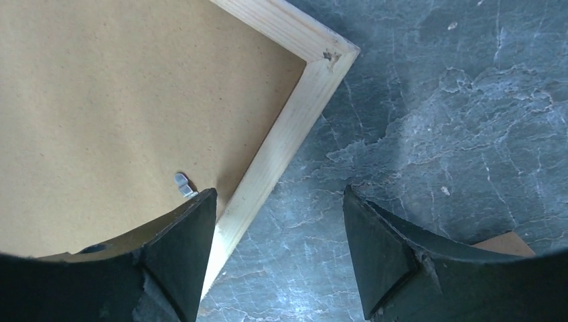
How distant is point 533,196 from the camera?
0.441ft

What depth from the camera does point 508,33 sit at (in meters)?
0.116

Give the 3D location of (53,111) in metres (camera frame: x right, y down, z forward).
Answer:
(-0.131, -0.029, 0.164)

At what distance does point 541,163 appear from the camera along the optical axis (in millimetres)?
129

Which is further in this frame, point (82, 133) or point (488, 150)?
point (82, 133)

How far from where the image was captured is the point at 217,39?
132 millimetres

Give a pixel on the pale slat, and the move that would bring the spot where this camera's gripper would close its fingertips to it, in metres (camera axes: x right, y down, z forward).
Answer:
(295, 127), offset (0.007, -0.032, -0.019)

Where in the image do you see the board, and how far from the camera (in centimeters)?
(114,87), 15.1 centimeters

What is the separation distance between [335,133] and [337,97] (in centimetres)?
1.7

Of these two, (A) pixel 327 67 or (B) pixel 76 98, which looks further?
(B) pixel 76 98

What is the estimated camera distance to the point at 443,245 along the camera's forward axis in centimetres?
7.6

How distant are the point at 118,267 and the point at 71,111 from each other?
14.1 cm

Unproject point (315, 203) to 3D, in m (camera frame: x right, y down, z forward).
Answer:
(0.018, 0.023, 0.160)

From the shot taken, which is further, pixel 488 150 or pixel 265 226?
pixel 265 226

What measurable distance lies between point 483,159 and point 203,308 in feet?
0.650

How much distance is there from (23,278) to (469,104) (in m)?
0.154

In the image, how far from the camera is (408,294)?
0.073 meters

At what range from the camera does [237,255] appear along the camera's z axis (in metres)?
0.183

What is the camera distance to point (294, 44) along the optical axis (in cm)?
11.8
